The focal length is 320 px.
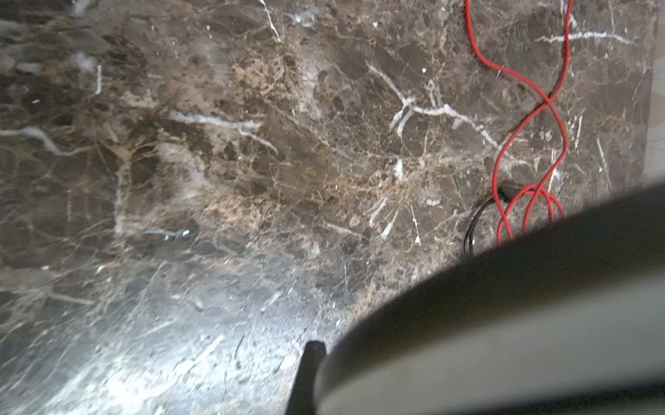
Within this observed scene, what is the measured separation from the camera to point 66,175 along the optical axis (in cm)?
14.7

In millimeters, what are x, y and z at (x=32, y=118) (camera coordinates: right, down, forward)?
(-130, -36, 138)

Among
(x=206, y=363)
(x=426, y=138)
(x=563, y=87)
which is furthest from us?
(x=563, y=87)

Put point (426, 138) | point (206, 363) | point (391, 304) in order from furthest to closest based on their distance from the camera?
point (426, 138) > point (206, 363) > point (391, 304)

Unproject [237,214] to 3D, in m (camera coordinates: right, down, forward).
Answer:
(-0.055, 0.003, 0.190)

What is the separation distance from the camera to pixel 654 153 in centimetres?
55.6

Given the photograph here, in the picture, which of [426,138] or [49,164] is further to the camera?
[426,138]

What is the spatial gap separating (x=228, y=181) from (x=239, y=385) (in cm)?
11.6

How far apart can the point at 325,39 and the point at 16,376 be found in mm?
224

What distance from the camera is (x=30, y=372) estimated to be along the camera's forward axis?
0.502 ft

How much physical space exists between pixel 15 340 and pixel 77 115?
9.6 centimetres

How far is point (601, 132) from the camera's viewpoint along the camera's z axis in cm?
42.4

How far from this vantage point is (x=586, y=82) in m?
0.386

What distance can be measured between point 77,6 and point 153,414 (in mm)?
193

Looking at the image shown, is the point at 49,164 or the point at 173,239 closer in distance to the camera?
the point at 49,164

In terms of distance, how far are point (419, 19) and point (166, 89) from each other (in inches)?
7.43

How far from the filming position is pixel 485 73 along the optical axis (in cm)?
28.8

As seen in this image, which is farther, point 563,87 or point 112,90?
point 563,87

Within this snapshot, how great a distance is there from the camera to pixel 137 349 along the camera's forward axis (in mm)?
174

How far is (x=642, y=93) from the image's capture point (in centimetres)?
48.4

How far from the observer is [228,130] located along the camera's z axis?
0.180m

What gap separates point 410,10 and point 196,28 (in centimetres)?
15.7

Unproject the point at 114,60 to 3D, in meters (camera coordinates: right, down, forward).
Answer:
(-0.104, -0.066, 0.149)
